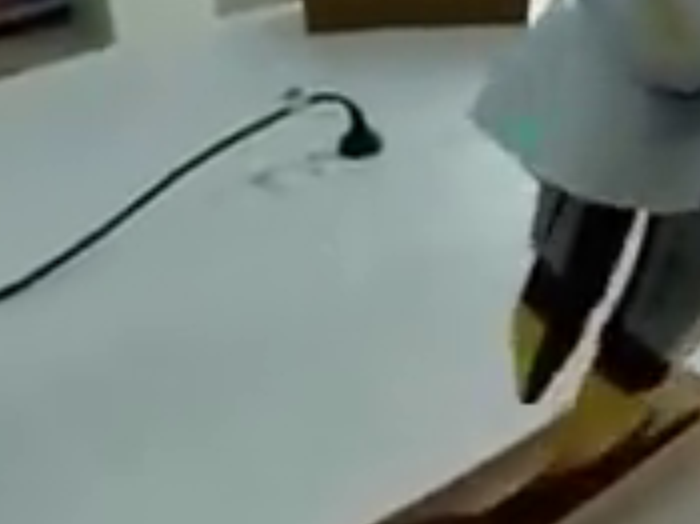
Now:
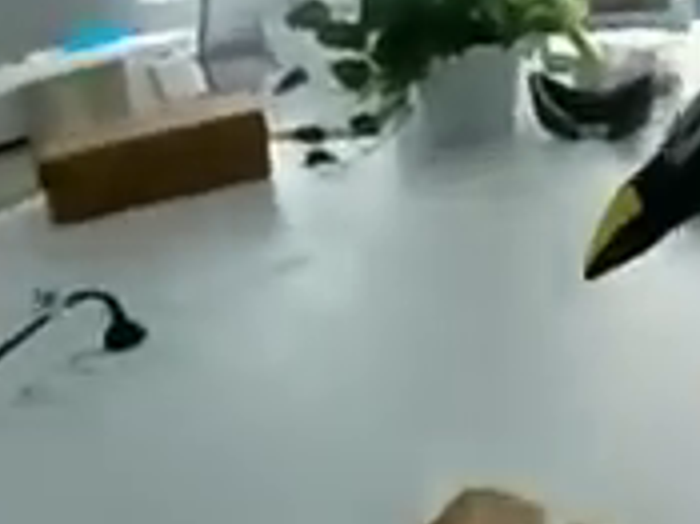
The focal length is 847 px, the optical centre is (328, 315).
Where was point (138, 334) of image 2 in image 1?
[374, 144]
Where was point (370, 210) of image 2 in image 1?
hidden
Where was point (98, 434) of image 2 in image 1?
[316, 231]
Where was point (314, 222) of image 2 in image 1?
hidden
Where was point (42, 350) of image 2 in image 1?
[276, 143]
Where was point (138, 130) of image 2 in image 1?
out of view
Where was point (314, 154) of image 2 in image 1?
hidden
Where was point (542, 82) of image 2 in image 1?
out of view
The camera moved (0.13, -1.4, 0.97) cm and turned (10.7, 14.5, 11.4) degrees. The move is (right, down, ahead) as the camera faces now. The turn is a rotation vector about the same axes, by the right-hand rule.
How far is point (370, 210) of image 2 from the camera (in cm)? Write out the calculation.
Same point in image 1: hidden, so can't triangulate
Depth ≈ 92.4 cm
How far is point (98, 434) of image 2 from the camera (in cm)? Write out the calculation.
Same point in image 1: (316, 231)
Lens distortion: too large to triangulate
Depth ≈ 57.9 cm
